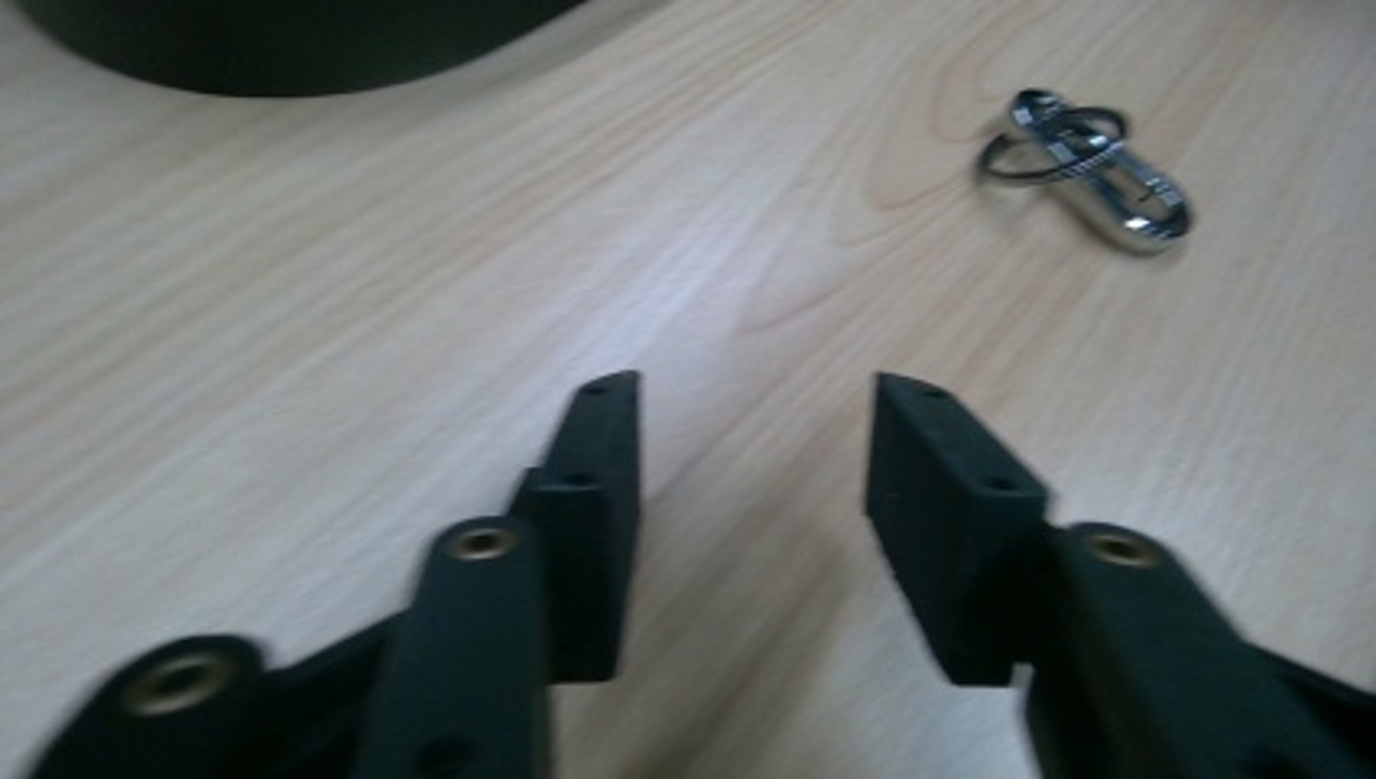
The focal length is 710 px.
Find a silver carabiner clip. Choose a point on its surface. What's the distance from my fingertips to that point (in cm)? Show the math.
Where the fingertips would meet: at (748, 436), depth ≈ 11.4 cm
Silver carabiner clip: at (1130, 202), depth ≈ 15.4 cm
Ahead = object depth - fingertip depth = 15.4 - 11.4 = 4.0 cm
Right of the fingertips ≈ 8.8 cm
Down from the fingertips ≈ -4.9 cm
Straight-line distance = √(ahead² + right² + down²) = √(4.0² + 8.8² + (-4.9)²) = 10.8 cm
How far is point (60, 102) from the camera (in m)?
0.148
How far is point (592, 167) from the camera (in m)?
0.152
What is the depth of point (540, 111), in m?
0.160
